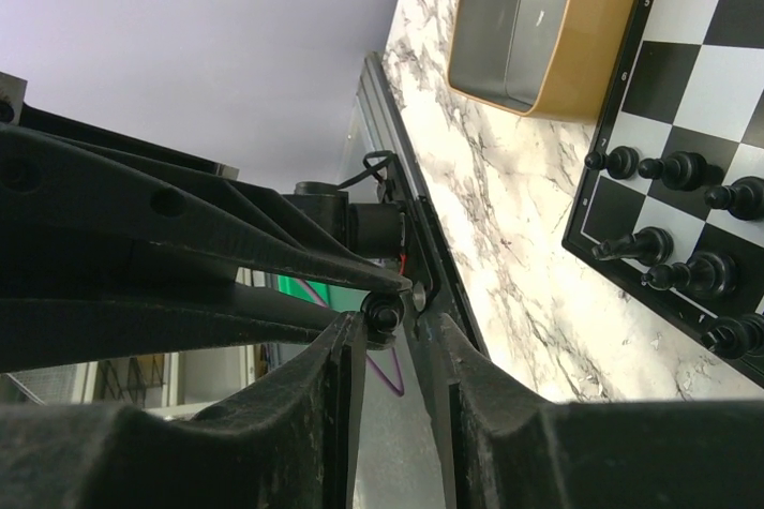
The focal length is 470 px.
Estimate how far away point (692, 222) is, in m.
0.189
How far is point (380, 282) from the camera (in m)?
0.156
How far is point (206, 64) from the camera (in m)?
0.609
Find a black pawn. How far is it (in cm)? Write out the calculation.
Position in the image: (747, 197)
Endpoints: (740, 178), (740, 219)
Apparent size = 219 - 178 = 41 px
Physical size: about 1.5 cm
Depth = focal length * physical size / apparent size = 470 * 1.5 / 41 = 17.2 cm
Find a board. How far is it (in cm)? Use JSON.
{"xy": [737, 83], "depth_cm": 17.0}
